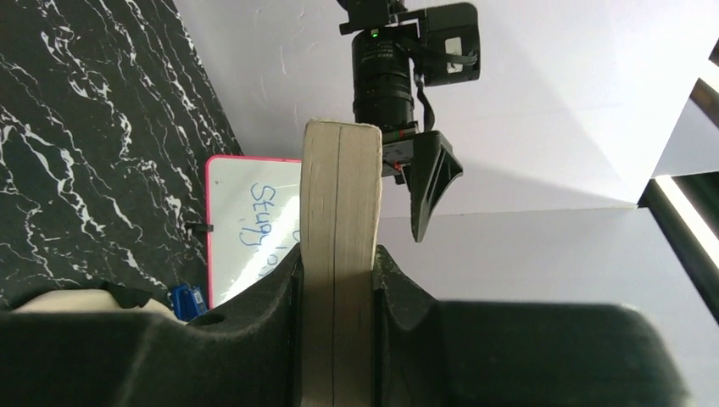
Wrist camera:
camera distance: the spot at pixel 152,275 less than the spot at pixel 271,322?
no
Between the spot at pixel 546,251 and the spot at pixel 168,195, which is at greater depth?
spot at pixel 546,251
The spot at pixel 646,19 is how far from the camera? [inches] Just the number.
24.8
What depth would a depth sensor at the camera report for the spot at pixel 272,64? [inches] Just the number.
29.4
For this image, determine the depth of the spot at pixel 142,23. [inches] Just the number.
21.9
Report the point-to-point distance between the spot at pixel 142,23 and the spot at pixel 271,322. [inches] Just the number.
25.8
